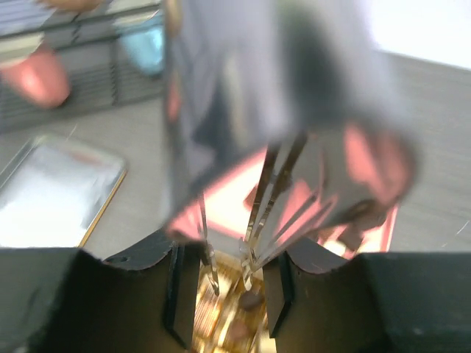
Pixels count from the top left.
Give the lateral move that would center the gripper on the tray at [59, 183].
left: 27.3 cm
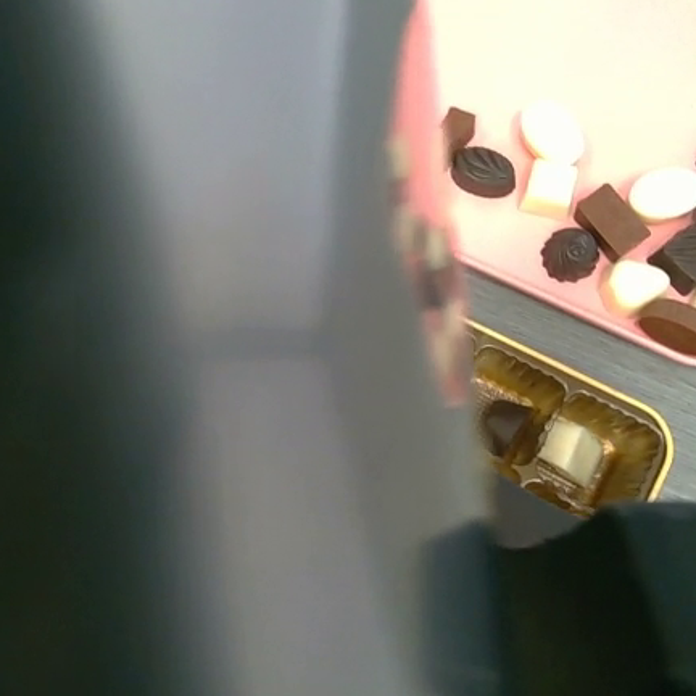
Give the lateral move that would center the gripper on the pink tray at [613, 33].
right: 16.3 cm
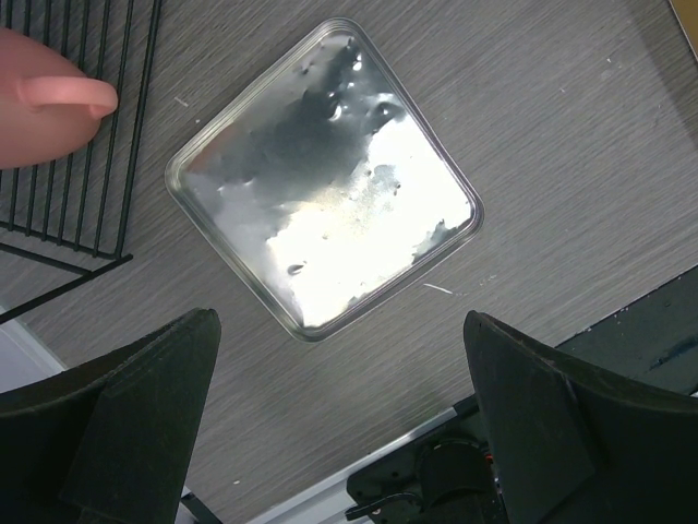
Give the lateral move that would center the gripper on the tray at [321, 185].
left: 1.7 cm
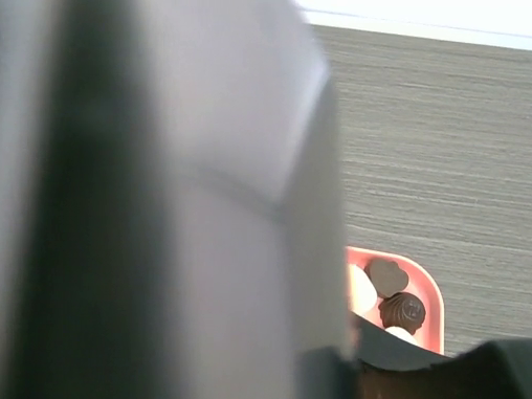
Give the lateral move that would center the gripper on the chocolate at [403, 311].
right: 11.3 cm
